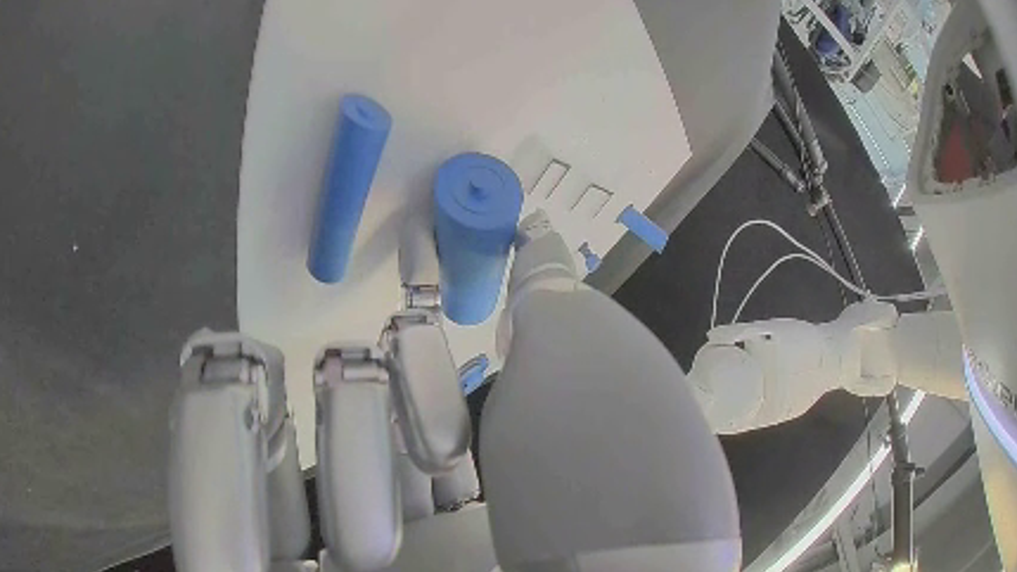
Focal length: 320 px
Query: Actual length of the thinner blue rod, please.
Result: About 1.9 inches
